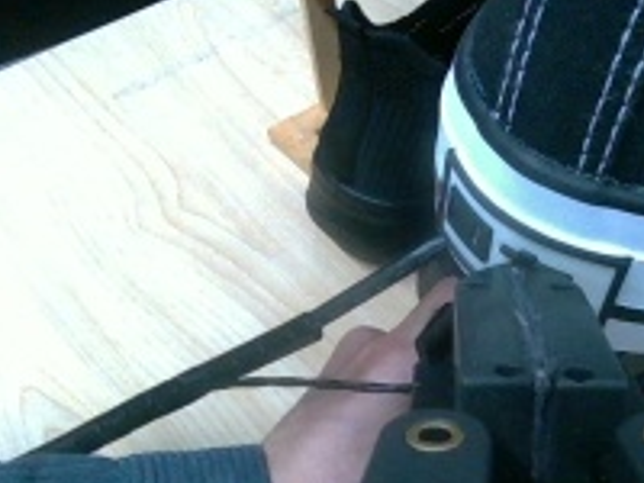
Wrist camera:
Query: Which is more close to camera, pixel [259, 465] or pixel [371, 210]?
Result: pixel [259, 465]
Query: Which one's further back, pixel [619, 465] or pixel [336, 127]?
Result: pixel [336, 127]
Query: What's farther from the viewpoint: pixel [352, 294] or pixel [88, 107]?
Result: pixel [88, 107]
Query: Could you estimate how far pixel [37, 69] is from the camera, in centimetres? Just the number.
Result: 53.0
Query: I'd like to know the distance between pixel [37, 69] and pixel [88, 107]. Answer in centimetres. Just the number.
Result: 6.3
